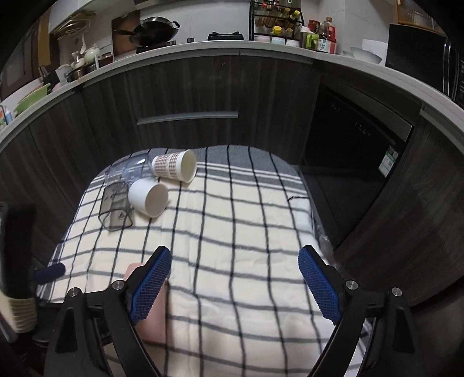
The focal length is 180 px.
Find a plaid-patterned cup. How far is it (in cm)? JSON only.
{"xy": [179, 166], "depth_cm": 36.3}
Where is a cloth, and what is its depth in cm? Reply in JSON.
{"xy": [244, 313], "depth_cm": 22.1}
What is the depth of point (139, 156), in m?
0.381
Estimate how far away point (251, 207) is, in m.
0.364
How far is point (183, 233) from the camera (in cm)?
31.8
